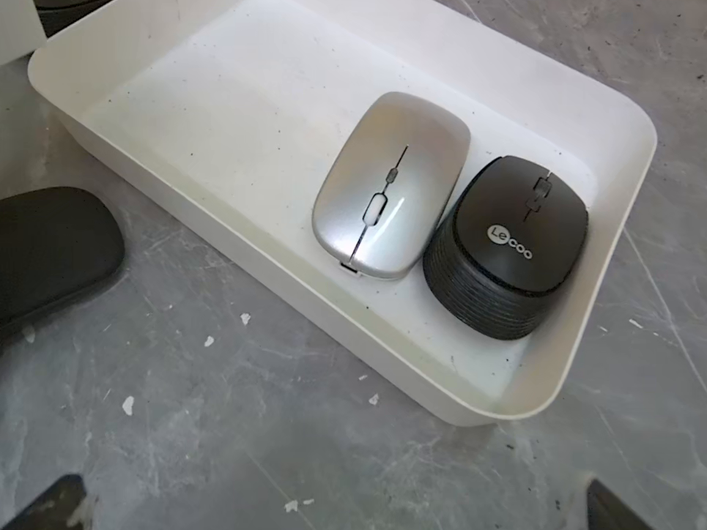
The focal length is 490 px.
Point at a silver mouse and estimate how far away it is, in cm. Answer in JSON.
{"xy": [390, 182], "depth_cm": 23.9}
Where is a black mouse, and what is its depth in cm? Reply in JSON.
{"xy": [512, 233], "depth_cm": 21.5}
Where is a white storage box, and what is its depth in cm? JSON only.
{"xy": [219, 78], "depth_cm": 30.6}
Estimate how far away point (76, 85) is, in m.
0.271
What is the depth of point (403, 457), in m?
0.196
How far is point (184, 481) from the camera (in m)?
0.183
